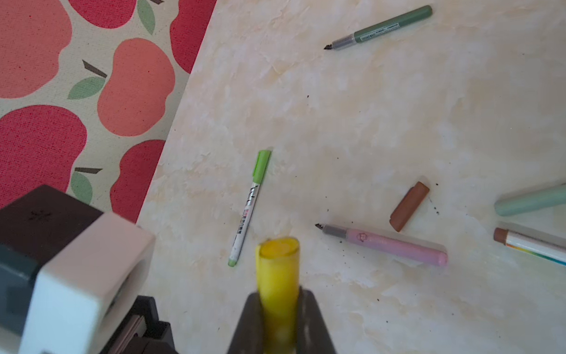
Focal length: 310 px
The spot at pixel (186, 193) is how far from the camera? A rough figure will do. Reply in plain English. Answer: That's 519 mm.
The spot at pixel (5, 226) is how far from the camera? A rough figure will do. Reply in plain English. Answer: That's 95 mm.
The spot at pixel (36, 181) is how far from the camera? A rough figure will do. Reply in plain English. Answer: That's 543 mm.
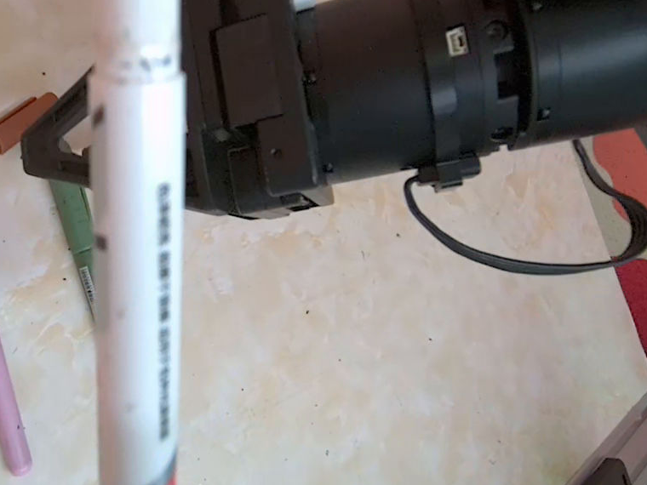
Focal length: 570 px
The spot at pixel (377, 459) is how far from the camera? A rough figure will do. Reply in plain English. Answer: That's 404 mm.
The spot at pixel (638, 112) is how far from the camera? A rough figure will do. Reply in plain English. Answer: That's 189 mm.
The spot at pixel (596, 484) is how far from the camera? A rough figure will do. Reply in plain English. Answer: That's 586 mm.
